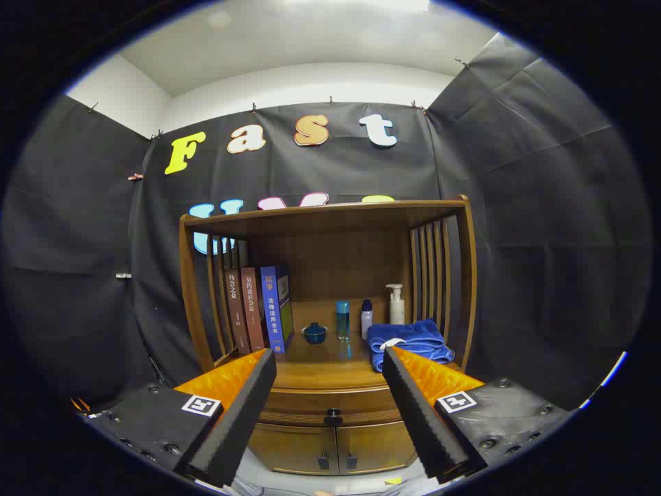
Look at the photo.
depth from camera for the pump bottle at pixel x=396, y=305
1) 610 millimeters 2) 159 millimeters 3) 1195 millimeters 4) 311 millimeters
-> 1)
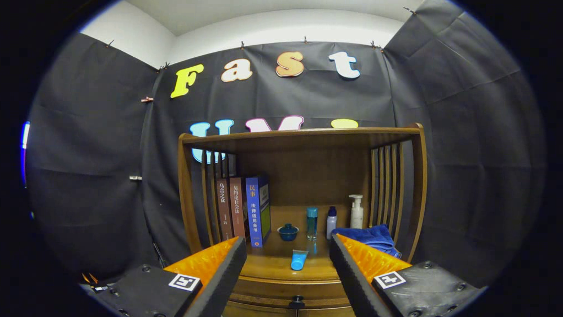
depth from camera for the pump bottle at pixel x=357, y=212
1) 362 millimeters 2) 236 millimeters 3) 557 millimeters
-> 3)
